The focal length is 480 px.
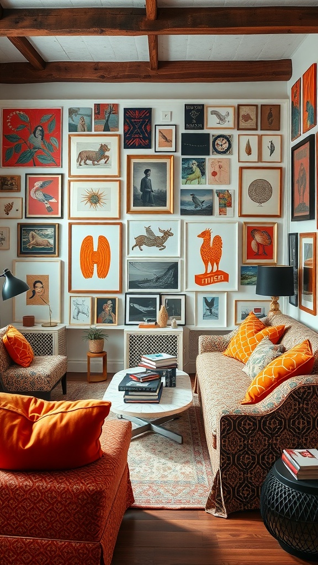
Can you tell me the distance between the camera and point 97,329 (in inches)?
215

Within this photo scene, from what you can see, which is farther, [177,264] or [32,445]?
[177,264]

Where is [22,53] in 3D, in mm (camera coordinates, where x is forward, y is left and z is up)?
(4848, 1366, 2297)

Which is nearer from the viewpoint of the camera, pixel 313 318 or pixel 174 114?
pixel 313 318

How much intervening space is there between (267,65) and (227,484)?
14.4 ft

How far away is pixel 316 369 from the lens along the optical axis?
2.91m

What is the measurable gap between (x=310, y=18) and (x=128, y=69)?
6.87ft

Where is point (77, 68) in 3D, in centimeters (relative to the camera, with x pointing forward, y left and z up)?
(532, 90, 236)

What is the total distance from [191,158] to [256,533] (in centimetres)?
395

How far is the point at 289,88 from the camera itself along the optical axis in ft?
17.4

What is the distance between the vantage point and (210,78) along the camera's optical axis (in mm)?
5336

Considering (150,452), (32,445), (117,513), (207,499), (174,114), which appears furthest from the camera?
(174,114)

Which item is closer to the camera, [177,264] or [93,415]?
[93,415]

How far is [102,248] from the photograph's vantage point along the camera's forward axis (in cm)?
546

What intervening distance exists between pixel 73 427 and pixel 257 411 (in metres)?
1.20

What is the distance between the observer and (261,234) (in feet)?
17.7

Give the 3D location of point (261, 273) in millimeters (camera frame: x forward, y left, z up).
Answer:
(4672, -991, 88)

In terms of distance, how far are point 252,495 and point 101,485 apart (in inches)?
46.0

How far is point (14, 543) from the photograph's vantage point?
1.85 metres

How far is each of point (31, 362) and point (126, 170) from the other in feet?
7.78

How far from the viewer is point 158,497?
2.85 metres

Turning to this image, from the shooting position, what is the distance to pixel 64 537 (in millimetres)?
1835

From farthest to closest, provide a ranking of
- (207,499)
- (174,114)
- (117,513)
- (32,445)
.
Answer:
1. (174,114)
2. (207,499)
3. (117,513)
4. (32,445)
